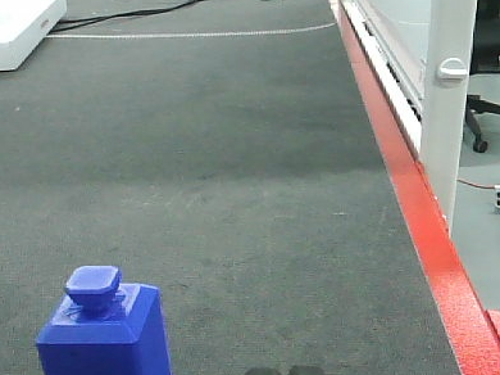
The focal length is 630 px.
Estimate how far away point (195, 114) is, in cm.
79.6
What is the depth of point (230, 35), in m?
1.228
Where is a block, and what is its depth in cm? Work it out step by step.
Position in the image: (107, 365)
Opposite edges: (44, 371), (168, 352)
Span in pixels = √((168 - 44)² + (371 - 352)²) = 125 px
Physical span ≈ 5.9 cm
Distance from the camera = focal length × physical span / span in pixels = 630 × 5.9 / 125 = 29.7 cm
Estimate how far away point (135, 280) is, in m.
0.450
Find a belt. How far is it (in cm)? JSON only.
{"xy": [196, 135], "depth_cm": 72.7}
